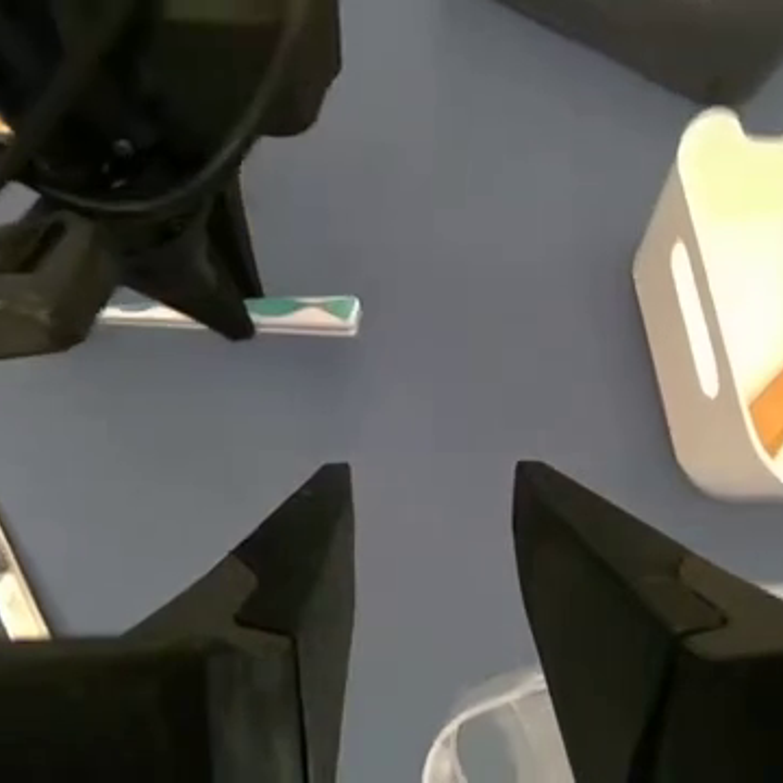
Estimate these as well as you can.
Query: With depth held fixed, what translation aligns the gripper with the white tray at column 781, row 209?
Result: Right by 17.2 cm and up by 2.1 cm
Query: Checking: how far is the white tray from my camera right now?
Result: Around 30.7 cm
